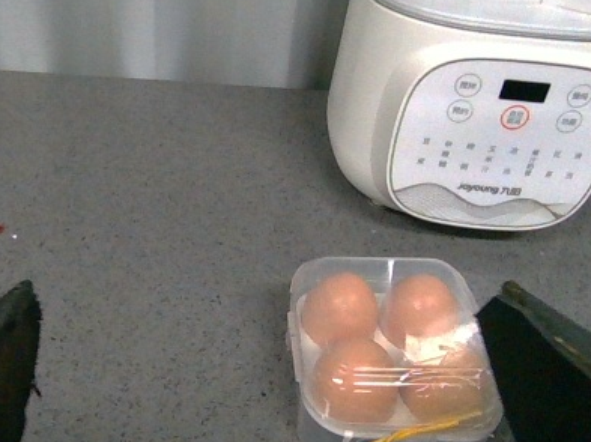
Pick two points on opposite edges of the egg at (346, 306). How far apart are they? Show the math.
Physical span ≈ 4.3 cm
Endpoints: (301, 316), (376, 300)
Span in the image = √((376 − 301)² + (316 − 300)²) = 77 px
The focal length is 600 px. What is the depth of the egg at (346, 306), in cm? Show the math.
Distance from the camera = focal length × physical span / span in the image = 600 × 4.3 / 77 = 33.5 cm
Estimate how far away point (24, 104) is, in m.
0.64
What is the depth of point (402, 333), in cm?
32.7
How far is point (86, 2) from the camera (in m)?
0.66
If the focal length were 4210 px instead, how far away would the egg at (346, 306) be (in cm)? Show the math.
Distance from the camera = focal length × physical span / span in the image = 4210 × 4.3 / 77 = 235.1 cm
